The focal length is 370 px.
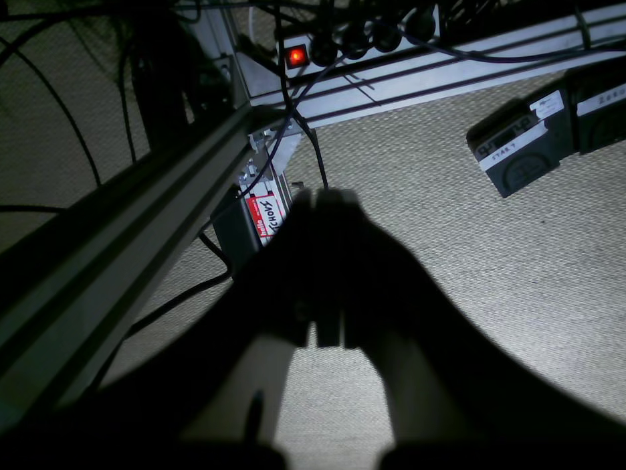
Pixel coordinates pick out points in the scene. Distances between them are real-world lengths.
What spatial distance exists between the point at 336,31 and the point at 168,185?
1.025 feet

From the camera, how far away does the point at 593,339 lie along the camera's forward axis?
0.740 metres

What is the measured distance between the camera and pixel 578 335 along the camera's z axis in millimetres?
739

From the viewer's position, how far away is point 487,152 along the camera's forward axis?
0.527 m

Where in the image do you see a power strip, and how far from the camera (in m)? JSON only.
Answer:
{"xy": [367, 44], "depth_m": 0.465}

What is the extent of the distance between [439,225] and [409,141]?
16.5 centimetres

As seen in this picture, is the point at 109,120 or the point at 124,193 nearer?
the point at 124,193

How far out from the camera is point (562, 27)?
423 mm

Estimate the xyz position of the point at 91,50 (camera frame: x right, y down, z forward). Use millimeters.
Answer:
(-368, -307, 630)

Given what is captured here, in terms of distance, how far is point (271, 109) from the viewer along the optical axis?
0.510m

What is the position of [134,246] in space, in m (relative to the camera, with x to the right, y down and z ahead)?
(-0.119, 0.008, 0.252)

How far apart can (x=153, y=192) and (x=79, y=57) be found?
519mm

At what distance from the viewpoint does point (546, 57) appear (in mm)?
444

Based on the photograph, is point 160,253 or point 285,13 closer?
point 160,253

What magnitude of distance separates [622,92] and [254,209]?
55.6cm

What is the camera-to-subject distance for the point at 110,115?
68.6 centimetres

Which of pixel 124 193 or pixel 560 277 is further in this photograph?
pixel 560 277

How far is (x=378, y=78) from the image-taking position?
18.80 inches
